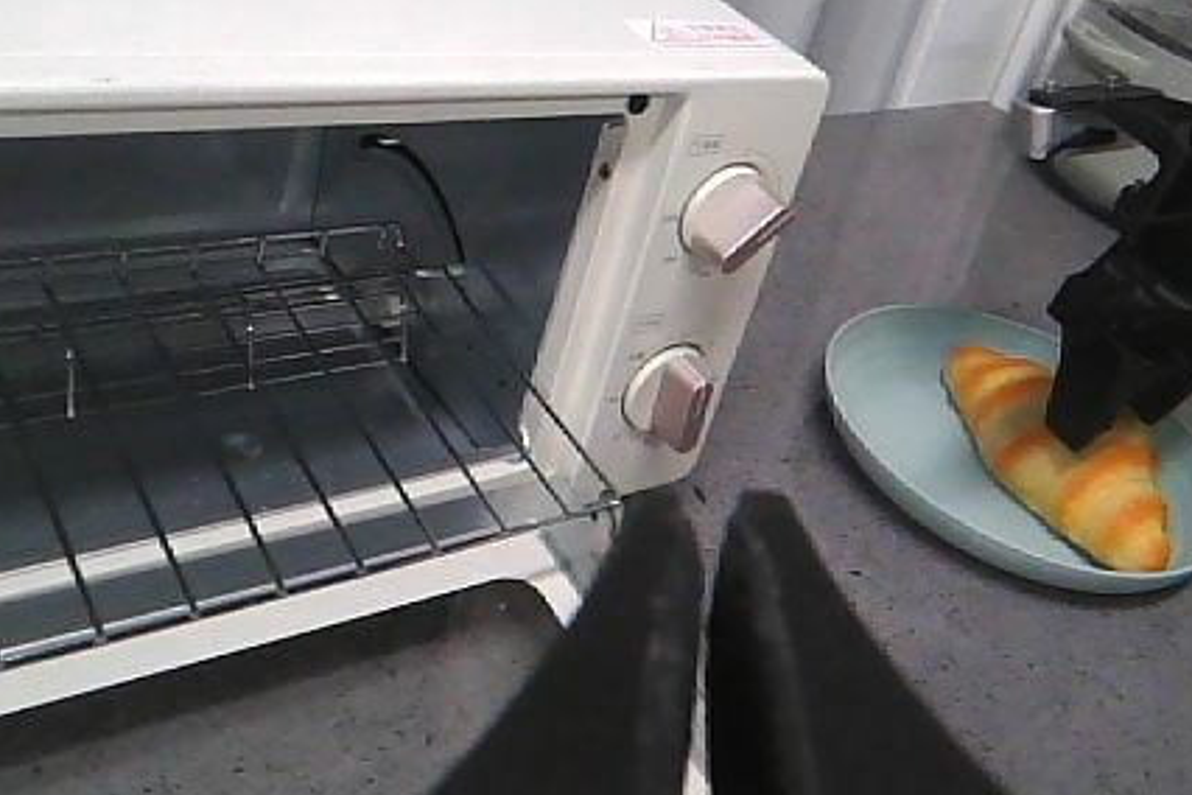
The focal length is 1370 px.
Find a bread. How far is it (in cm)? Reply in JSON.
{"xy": [1101, 496], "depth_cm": 58.7}
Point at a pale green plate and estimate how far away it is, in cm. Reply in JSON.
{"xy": [902, 426], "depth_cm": 62.6}
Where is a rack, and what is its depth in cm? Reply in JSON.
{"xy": [113, 440], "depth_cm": 47.0}
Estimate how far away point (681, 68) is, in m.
0.429
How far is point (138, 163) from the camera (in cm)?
58.3
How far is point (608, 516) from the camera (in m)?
0.499
